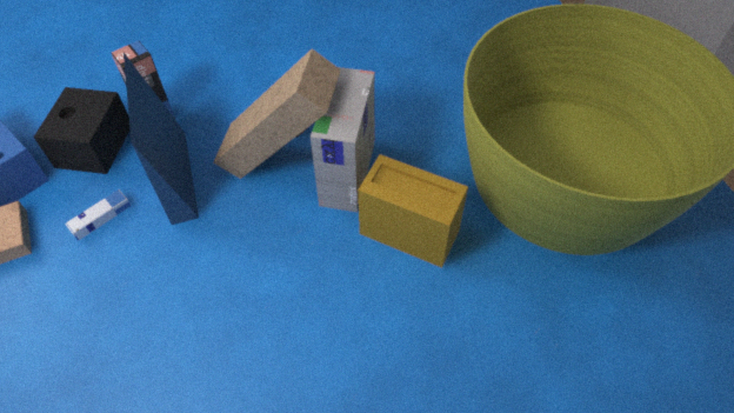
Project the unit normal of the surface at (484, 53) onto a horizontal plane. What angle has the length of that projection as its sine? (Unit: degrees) 84
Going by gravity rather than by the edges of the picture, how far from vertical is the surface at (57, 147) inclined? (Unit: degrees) 0
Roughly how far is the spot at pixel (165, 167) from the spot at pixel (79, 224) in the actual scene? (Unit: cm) 9.8
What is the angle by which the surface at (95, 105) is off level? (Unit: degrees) 0
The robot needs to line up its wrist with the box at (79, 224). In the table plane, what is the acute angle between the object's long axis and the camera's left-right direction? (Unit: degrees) 44
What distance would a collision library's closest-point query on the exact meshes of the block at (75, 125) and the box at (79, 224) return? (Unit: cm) 3.4
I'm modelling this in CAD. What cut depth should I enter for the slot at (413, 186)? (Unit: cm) 0.4
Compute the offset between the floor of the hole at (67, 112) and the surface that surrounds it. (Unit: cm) 0.8
